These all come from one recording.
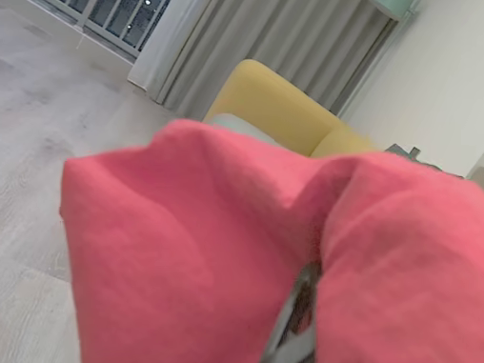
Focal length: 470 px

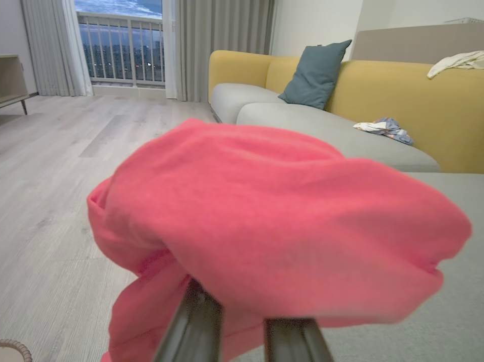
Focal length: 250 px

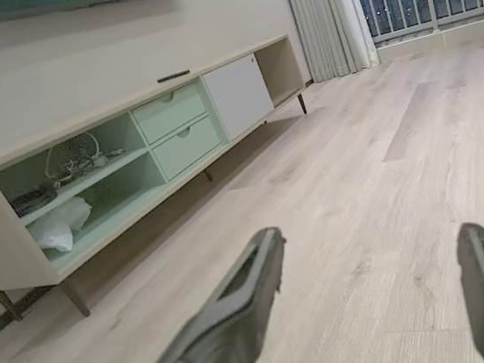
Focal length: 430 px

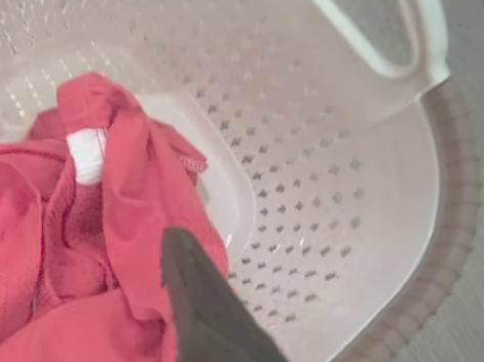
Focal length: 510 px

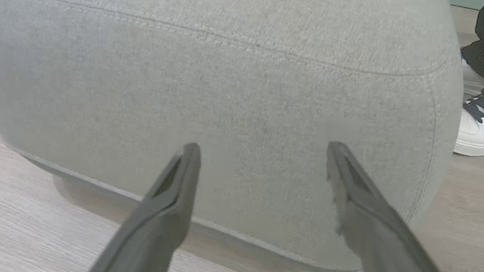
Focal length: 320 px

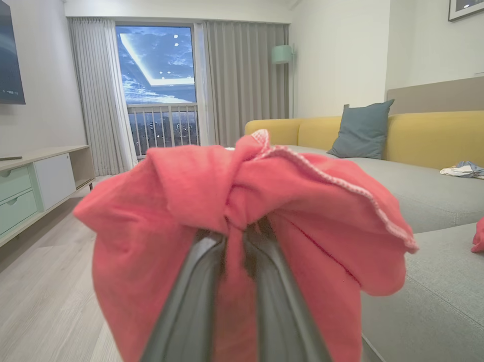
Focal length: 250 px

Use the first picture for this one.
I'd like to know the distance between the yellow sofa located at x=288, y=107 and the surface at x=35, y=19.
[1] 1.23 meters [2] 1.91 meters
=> 2
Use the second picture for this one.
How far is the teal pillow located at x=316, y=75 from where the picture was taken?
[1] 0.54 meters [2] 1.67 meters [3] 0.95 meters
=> 2
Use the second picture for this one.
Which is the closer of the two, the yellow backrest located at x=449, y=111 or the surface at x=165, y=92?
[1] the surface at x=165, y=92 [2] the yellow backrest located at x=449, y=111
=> 2
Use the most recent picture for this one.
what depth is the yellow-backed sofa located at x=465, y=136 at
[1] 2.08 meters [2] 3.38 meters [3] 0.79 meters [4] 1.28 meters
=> 4
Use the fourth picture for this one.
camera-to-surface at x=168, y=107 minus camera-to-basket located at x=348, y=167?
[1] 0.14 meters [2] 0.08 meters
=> 2
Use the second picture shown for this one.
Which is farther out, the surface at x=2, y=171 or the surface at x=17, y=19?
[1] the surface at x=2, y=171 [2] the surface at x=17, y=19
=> 2
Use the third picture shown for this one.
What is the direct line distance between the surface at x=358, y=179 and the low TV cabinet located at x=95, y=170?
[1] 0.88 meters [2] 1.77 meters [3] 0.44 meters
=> 1
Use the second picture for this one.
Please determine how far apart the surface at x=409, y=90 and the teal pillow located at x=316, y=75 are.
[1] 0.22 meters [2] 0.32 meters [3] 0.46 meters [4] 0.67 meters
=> 4
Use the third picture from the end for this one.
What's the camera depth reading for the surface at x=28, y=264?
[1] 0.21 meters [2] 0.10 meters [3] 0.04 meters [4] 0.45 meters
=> 1
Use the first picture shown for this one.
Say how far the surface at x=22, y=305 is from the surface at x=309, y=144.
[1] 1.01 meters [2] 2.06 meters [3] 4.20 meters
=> 2
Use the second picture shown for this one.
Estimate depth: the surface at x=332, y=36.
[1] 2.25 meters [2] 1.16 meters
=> 1
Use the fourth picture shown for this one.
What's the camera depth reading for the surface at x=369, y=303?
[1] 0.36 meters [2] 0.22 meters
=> 2
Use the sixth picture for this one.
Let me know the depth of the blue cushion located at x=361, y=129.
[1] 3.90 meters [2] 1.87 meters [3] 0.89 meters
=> 2
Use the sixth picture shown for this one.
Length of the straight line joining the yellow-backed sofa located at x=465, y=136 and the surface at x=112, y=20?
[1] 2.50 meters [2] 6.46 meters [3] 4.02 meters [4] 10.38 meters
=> 3
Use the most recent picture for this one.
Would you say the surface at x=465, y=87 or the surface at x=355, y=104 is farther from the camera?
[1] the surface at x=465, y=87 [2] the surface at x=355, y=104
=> 2
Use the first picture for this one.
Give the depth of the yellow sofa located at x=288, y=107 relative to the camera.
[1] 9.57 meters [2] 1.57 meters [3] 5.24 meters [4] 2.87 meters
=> 4
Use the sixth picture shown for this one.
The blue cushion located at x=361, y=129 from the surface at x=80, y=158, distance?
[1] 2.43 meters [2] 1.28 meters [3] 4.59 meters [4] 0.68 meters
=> 1
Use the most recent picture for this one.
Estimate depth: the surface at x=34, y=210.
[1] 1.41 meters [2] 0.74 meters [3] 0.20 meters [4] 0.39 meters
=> 1
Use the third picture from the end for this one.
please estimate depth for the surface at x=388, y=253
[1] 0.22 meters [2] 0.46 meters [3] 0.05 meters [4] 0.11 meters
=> 1
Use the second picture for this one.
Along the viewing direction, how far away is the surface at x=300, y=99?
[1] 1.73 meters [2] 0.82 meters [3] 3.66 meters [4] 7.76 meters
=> 1
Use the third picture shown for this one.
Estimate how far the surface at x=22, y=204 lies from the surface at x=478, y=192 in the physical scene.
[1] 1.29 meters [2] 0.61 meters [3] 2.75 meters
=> 1
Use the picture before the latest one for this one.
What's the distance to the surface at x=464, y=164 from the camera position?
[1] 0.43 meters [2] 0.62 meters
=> 2
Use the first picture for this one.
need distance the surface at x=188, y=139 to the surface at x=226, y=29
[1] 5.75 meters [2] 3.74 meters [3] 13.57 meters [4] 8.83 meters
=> 2
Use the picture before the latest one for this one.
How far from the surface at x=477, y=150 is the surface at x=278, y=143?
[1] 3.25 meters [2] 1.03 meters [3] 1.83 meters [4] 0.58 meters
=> 4
